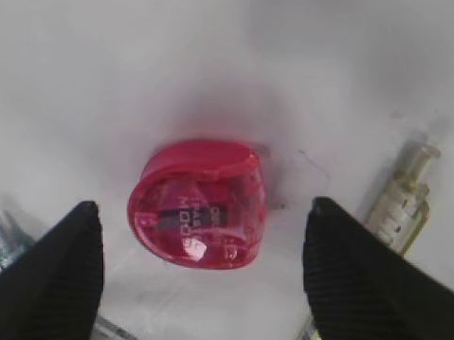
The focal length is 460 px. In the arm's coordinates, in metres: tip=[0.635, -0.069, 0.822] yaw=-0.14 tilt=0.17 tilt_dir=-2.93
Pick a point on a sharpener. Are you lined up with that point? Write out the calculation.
Sharpener: pixel (199, 205)
Going straight down, the gripper lands at: (207, 187)
Offset right in the image ≈ -0.002 m
Offset up in the image ≈ -0.005 m
Image right, in the arm's axes = (cos(yaw), sin(yaw)) = (cos(-0.14), sin(-0.14)) = (0.990, -0.140)
Image up, in the arm's axes = (-sin(yaw), cos(yaw)) = (0.140, 0.990)
Move = offset right × image right + offset up × image up = -0.002 × (0.990, -0.140) + (-0.005) × (0.140, 0.990) = (-0.003, -0.005) m
Goal = tip + move = (0.635, -0.069) + (-0.003, -0.005) = (0.632, -0.074) m
Length of the move = √((-0.003)² + (-0.005)²) = 0.006 m
Lined up (within 0.02 m)? 0.006 < 0.02, so yes
